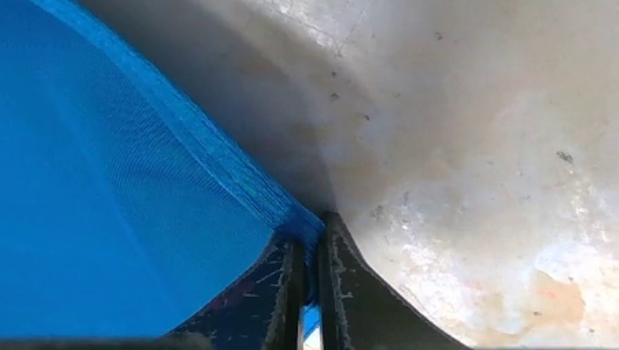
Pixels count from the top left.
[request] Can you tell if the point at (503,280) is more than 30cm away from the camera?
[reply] Nope
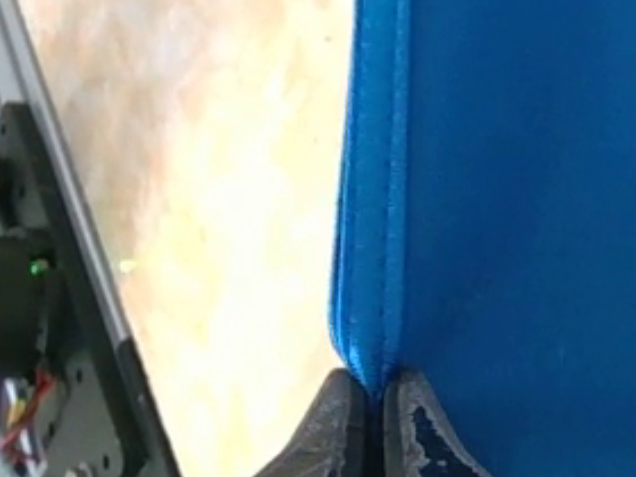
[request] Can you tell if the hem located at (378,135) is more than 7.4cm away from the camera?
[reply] Yep
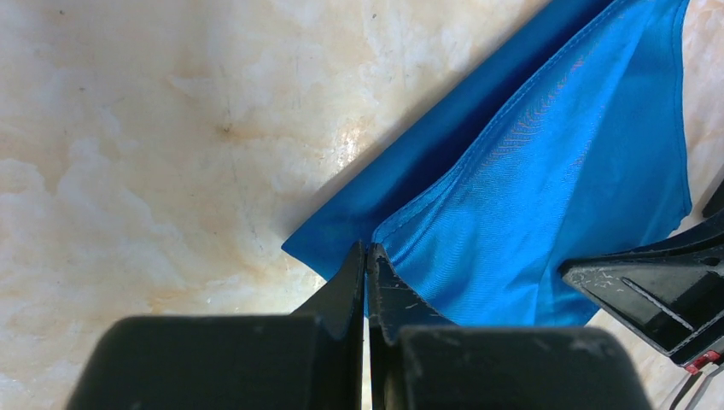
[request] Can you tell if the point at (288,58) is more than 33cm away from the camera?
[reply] Nope
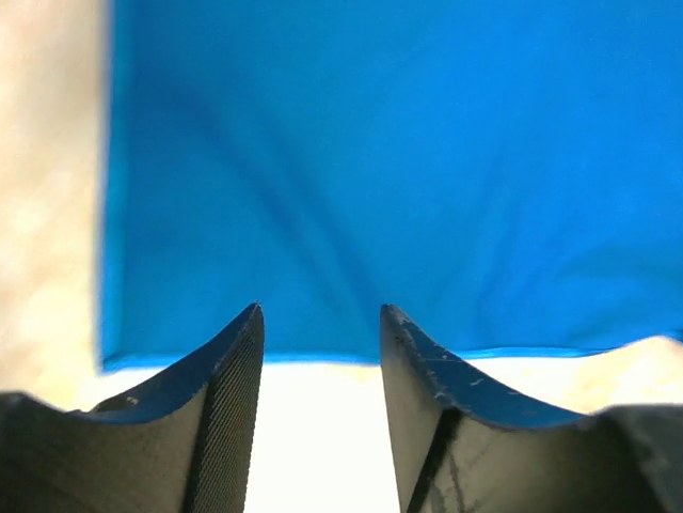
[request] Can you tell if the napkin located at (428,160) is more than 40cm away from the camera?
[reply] Nope
